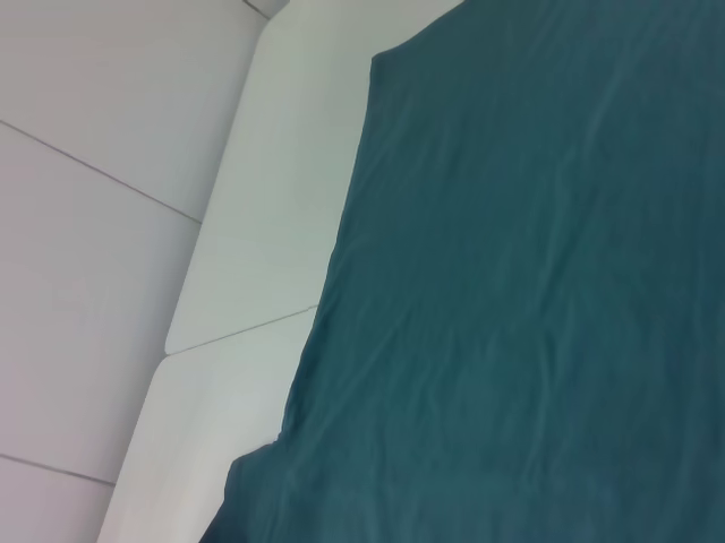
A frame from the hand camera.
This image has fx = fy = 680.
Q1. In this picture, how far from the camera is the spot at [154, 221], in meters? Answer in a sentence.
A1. In camera coordinates, the spot at [154, 221] has a depth of 0.974 meters.

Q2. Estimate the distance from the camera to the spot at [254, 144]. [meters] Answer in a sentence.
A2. From the lens, the spot at [254, 144] is about 0.971 meters away.

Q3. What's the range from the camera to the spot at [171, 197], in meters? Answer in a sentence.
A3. The z-distance from the camera to the spot at [171, 197] is 0.996 meters.

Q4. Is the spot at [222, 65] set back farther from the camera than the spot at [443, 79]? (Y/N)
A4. Y

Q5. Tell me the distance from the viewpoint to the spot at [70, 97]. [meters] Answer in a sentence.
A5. The spot at [70, 97] sits 0.923 meters from the camera.

